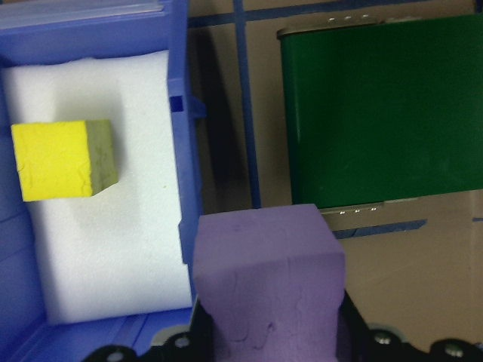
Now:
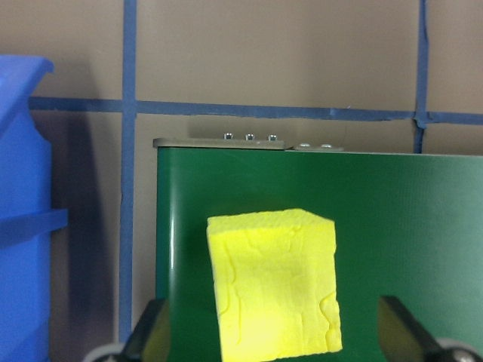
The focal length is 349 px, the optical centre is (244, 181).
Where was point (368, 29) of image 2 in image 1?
out of view
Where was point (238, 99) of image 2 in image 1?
out of view
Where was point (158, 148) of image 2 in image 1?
[282, 37]
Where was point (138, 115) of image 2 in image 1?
[247, 22]
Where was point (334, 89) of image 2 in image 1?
out of view
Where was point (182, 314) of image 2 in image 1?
[311, 156]
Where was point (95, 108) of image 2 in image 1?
[214, 22]
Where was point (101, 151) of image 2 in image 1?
[223, 57]
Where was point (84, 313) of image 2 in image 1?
[225, 181]
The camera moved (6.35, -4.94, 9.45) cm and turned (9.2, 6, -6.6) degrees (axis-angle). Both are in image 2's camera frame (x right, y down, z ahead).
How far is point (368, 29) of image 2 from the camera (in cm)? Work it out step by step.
In image 1: out of view, so can't triangulate
Depth by eye ≈ 28.8 cm
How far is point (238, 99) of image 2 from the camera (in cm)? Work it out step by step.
In image 1: out of view, so can't triangulate
Depth by eye ≈ 28.1 cm
